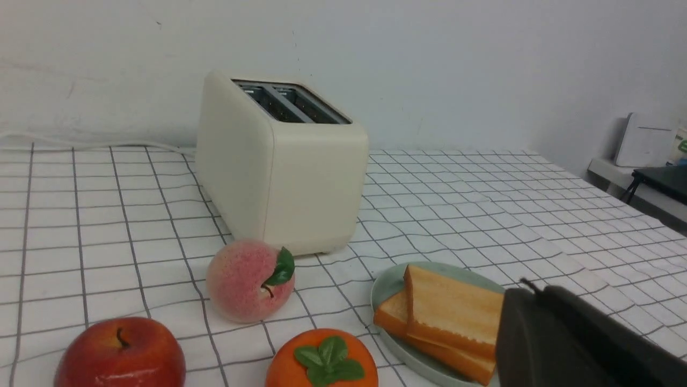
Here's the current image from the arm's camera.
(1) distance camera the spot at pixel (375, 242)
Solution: 25.7 inches.
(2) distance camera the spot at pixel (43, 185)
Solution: 23.6 inches.
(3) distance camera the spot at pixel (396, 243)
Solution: 26.0 inches.
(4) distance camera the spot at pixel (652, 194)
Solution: 47.2 inches.
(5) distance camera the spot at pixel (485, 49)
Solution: 38.9 inches.
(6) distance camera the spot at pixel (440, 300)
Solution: 18.6 inches.
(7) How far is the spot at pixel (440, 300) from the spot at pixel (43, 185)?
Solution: 19.5 inches.
